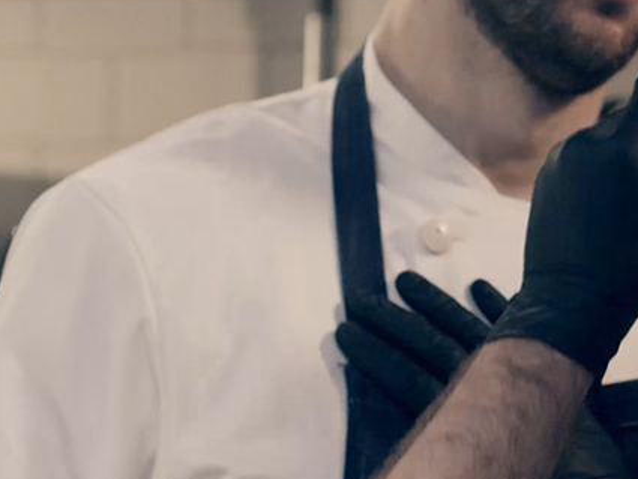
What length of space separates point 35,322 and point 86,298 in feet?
0.12

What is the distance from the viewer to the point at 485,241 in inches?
54.5

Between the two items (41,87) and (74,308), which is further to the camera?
(41,87)

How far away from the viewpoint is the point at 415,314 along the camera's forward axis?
1252 millimetres

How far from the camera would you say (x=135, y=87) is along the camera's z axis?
272 centimetres

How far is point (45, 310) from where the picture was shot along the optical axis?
4.12ft

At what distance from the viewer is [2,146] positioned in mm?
2815

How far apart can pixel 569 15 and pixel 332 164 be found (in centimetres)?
22

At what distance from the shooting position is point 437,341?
3.94 ft

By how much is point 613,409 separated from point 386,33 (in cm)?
37

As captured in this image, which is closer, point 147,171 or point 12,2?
point 147,171

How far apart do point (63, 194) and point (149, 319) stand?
0.38 feet

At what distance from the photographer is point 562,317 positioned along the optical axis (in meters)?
1.05

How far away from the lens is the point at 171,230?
51.4 inches

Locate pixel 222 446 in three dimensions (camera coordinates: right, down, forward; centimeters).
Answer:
(-6, 14, 124)

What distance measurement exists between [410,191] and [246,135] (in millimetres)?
131

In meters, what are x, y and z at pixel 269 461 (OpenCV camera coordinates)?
(-0.03, 0.15, 1.24)

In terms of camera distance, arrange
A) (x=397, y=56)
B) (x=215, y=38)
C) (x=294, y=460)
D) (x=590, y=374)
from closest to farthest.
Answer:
(x=590, y=374)
(x=294, y=460)
(x=397, y=56)
(x=215, y=38)

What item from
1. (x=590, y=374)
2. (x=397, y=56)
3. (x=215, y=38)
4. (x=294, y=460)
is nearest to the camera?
(x=590, y=374)

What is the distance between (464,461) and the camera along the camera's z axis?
1.01 metres

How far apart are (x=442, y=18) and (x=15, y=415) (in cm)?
46

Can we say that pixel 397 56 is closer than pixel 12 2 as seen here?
Yes

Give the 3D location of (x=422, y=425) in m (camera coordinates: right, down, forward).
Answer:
(0.06, 0.11, 1.06)
